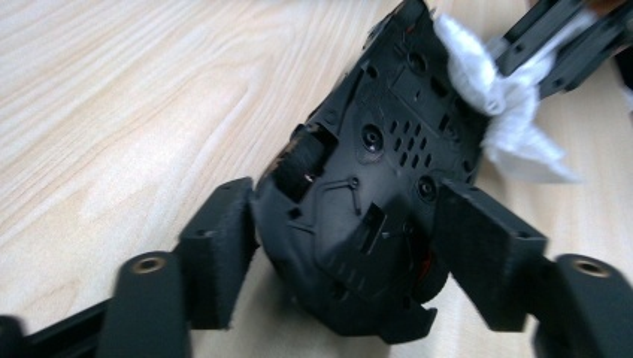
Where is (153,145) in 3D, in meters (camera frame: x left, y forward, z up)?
(0.072, 0.142, 0.015)

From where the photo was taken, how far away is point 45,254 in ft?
0.364

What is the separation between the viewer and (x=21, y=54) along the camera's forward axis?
0.161 meters

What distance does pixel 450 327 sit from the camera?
118 millimetres

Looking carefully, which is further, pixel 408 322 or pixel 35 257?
pixel 35 257

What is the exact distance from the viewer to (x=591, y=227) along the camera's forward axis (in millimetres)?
154

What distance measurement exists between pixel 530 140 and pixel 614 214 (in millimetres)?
82

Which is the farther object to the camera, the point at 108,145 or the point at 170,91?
the point at 170,91

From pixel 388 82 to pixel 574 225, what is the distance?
124mm

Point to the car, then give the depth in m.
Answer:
(373, 172), 0.093 m

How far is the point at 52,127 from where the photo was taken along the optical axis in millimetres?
140

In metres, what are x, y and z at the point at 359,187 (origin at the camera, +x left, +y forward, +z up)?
(-0.012, 0.090, -0.002)

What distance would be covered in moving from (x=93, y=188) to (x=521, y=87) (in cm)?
17.0

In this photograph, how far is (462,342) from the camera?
0.116 m

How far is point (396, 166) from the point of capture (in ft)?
0.318

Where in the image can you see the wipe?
(515, 134)

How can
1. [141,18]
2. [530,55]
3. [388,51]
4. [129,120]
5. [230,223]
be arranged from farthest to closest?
1. [141,18]
2. [129,120]
3. [530,55]
4. [388,51]
5. [230,223]

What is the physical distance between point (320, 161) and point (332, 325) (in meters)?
0.042

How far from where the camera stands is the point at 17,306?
0.101 m
